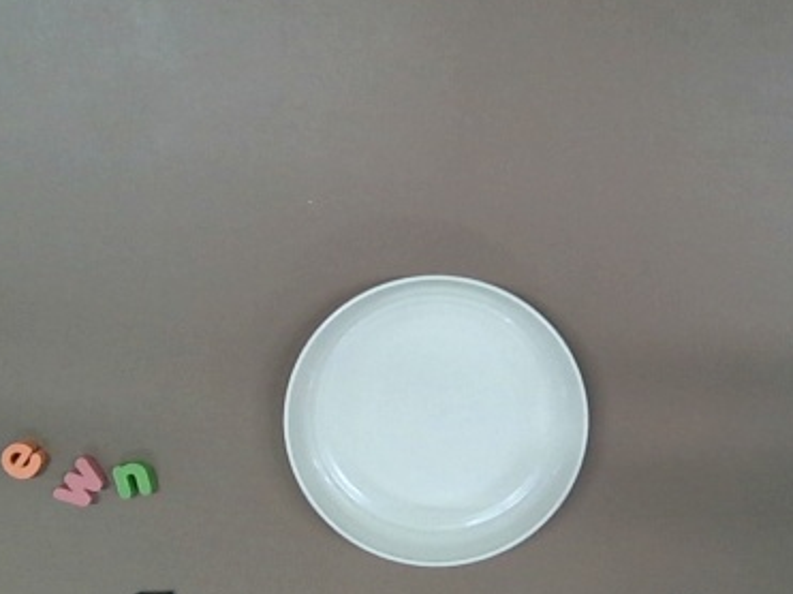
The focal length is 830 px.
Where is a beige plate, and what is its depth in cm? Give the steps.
Location: (439, 421)
Endpoints: (283, 421), (588, 421)
Span in pixels = 588 - 283 = 305 px
Real span ≈ 20.1 cm
Depth = focal length · real span / span in pixels = 830 · 20.1 / 305 = 54.7 cm
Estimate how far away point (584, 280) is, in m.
0.553
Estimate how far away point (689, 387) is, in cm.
56.6
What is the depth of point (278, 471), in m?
0.574
